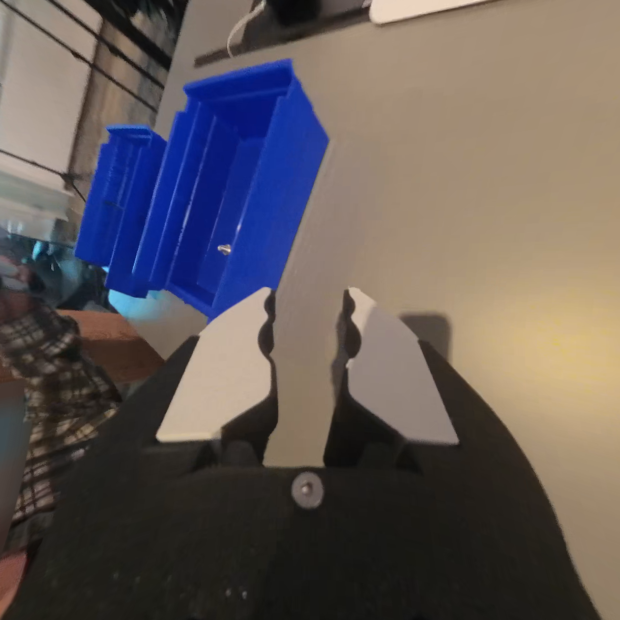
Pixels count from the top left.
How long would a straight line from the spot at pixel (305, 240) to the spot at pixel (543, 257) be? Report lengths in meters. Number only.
0.243
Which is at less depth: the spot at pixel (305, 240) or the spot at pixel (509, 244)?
spot at pixel (509, 244)
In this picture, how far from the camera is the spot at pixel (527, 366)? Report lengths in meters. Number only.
0.209
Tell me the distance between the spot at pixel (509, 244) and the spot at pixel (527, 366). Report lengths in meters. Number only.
0.103
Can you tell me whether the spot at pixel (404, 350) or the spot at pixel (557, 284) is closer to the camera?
spot at pixel (404, 350)
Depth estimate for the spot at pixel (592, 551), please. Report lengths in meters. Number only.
0.179
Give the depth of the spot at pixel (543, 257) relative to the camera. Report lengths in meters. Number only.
0.211
